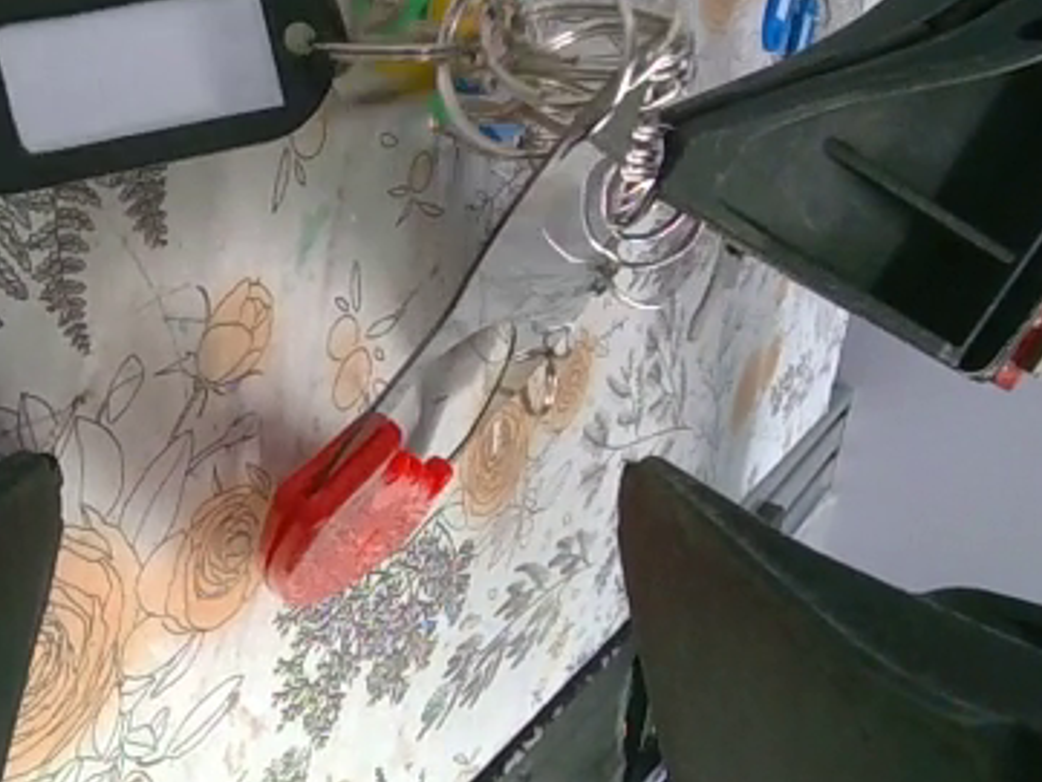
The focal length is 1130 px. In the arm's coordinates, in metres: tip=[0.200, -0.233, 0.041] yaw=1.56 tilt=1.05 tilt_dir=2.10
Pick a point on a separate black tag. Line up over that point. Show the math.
Separate black tag: pixel (59, 82)
Going straight down, the gripper lands at: (148, 412)
Error right in the picture ≈ -0.017 m
Error up in the picture ≈ 0.052 m
Picture right, in the arm's axes = (cos(yaw), sin(yaw)) = (cos(1.56), sin(1.56)) = (0.011, 1.000)
Picture up, in the arm's axes = (-sin(yaw), cos(yaw)) = (-1.000, 0.011)
Move = error right × picture right + error up × picture up = -0.017 × (0.011, 1.000) + 0.052 × (-1.000, 0.011) = (-0.052, -0.016) m
Target = tip + move = (0.200, -0.233) + (-0.052, -0.016) = (0.148, -0.249) m
Distance to move = √((-0.052)² + (-0.016)²) = 0.054 m
Lined up before the move (within 0.02 m)? 0.054 ≥ 0.02, so no
